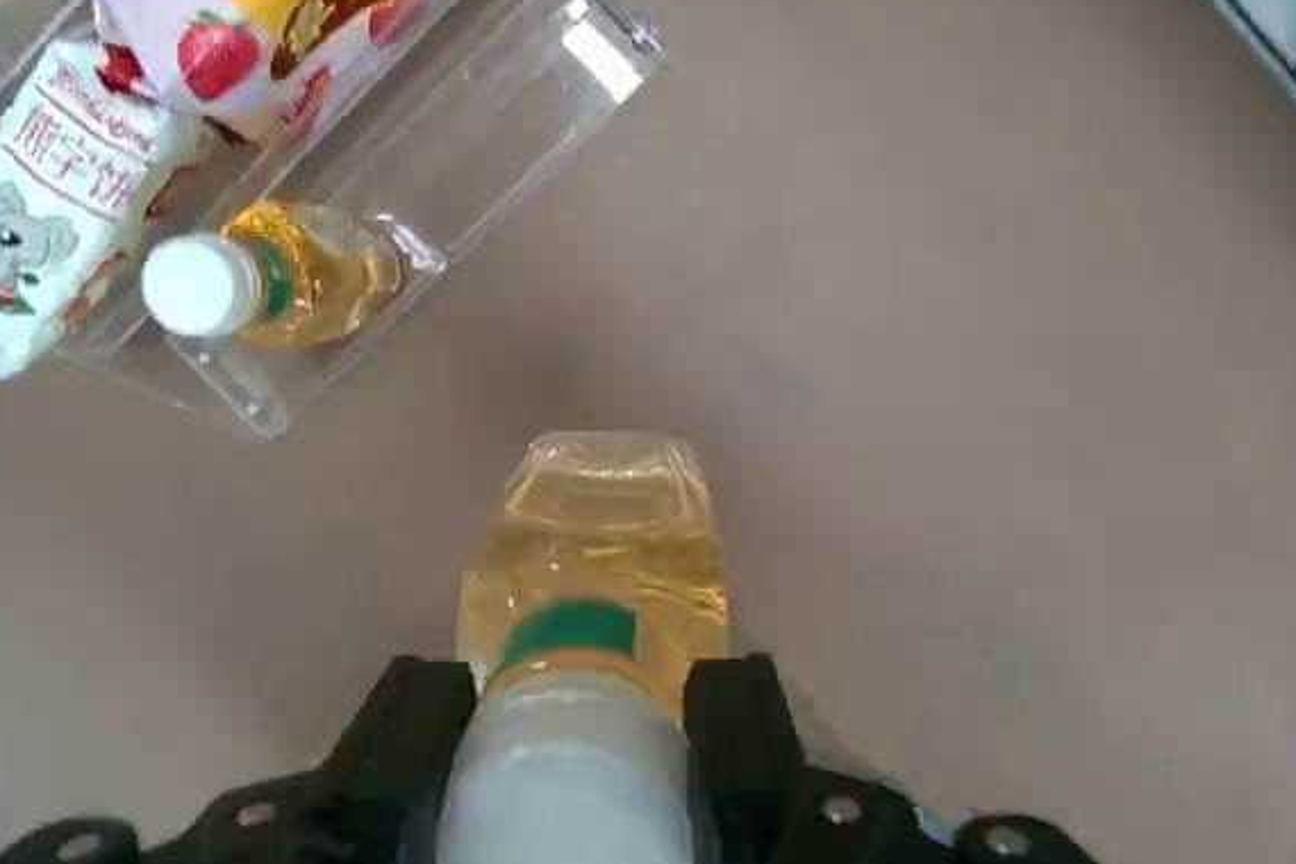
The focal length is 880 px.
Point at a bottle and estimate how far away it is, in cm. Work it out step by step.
Pixel: (292, 276)
Endpoints: (263, 343), (281, 203)
Size in pixels = √((281 − 263)² + (343 − 203)²) = 141 px
Actual size ≈ 6.7 cm
Depth = focal length × actual size ÷ size in pixels = 880 × 6.7 ÷ 141 = 41.8 cm
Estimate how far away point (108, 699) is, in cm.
55.3
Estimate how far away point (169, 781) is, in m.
0.562
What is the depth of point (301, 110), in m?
0.387
